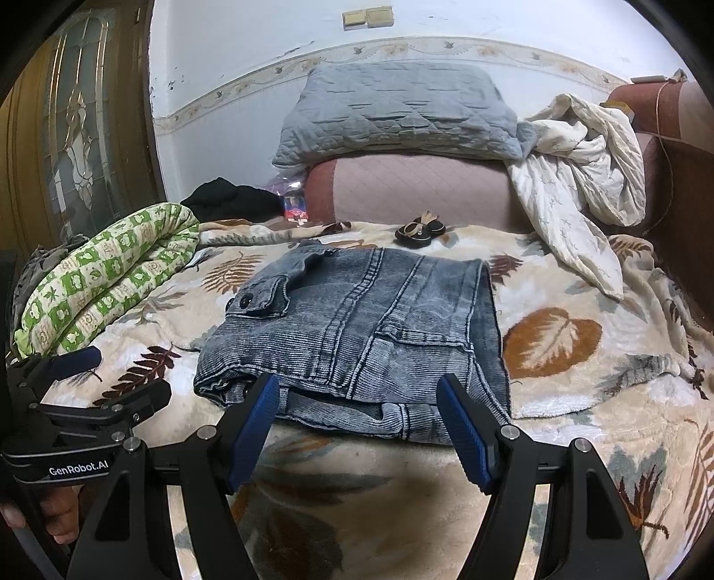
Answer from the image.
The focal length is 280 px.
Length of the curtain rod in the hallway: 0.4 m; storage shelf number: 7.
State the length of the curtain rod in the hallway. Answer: The curtain rod in the hallway is 0.4 m long.
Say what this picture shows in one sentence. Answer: A folded grey-blue denim garment lies on a bed with a leaf-patterned blanket, with gripper jaws in the foreground and pillows and other fabrics around it.
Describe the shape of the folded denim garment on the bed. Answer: Roughly rectangular
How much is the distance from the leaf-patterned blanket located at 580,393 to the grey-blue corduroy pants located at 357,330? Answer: Around 8.0 in, point to point.
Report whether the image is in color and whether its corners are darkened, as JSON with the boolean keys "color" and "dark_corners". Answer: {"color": true, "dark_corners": true}
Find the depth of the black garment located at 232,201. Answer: 25.3 in.
